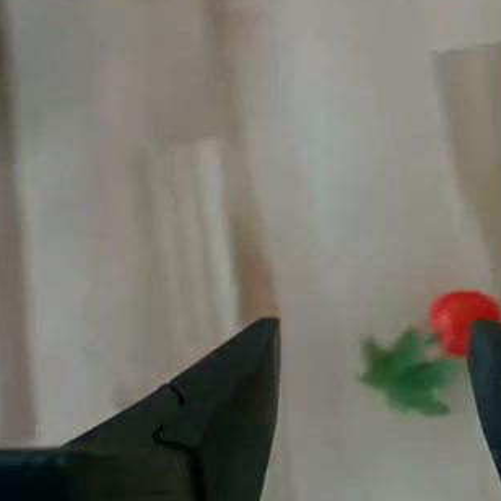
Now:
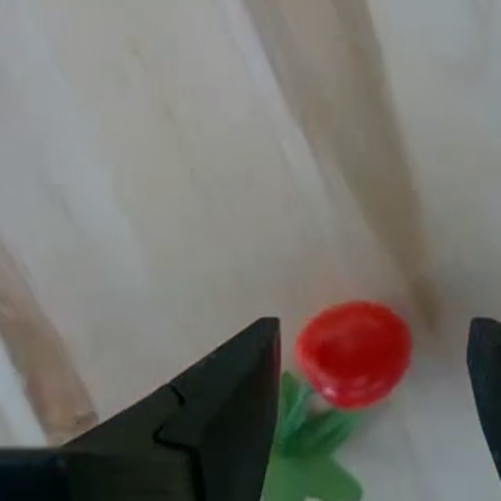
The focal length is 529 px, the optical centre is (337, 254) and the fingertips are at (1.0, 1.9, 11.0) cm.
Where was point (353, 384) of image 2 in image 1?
[461, 340]
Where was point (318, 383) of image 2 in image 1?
[438, 337]
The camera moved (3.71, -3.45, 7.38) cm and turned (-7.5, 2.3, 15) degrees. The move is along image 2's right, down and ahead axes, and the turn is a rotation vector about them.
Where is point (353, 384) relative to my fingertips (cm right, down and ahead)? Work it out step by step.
Same point in image 1: (461, 340)
Lens distortion: small
Corrected for the turn = (461, 340) rotated by (7.5, -2.3, -15) degrees = (447, 239)
Disparity in y = 239 - 384 = -145 px
Pixels from centre = 239 - 254 = -15 px
Depth = (focal length × move down - pixels from centre × move ahead) / disparity = (529 × (-3.45) - (-15) × 7.38) / (-145) = (-1825.05 - (-110.7)) / (-145) = -1714.35 / (-145) = 11.8 cm
Right of the camera = (x - centre x) × depth / focal length = (353 - 337) × 11.8 / 529 = 0.4 cm
Down from the camera = (y - centre y) × depth / focal length = (384 - 254) × 11.8 / 529 = 2.9 cm
From the fingertips = (right, down, depth) - fingertips = (0.4, 2.9, 11.8) - (1.0, 1.9, 11.0) = (-0.6, 1.0, 0.8) cm
If I closed now, would that point be between the fingertips? maybe
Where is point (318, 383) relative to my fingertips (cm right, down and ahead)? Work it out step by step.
Same point in image 1: (438, 337)
Lens distortion: small
Corrected for the turn = (438, 337) rotated by (7.5, -2.3, -15) degrees = (424, 242)
Disparity in y = 242 - 383 = -141 px
Pixels from centre = 242 - 254 = -12 px
Depth = (focal length × move down - pixels from centre × move ahead) / disparity = (529 × (-3.45) - (-12) × 7.38) / (-141) = (-1825.05 - (-88.56)) / (-141) = -1736.49 / (-141) = 12.3 cm
Right of the camera = (x - centre x) × depth / focal length = (318 - 337) × 12.3 / 529 = -0.4 cm
Down from the camera = (y - centre y) × depth / focal length = (383 - 254) × 12.3 / 529 = 3.0 cm
From the fingertips = (right, down, depth) - fingertips = (-0.4, 3.0, 12.3) - (1.0, 1.9, 11.0) = (-1.4, 1.1, 1.3) cm
If I closed now, would that point be between the fingertips? maybe
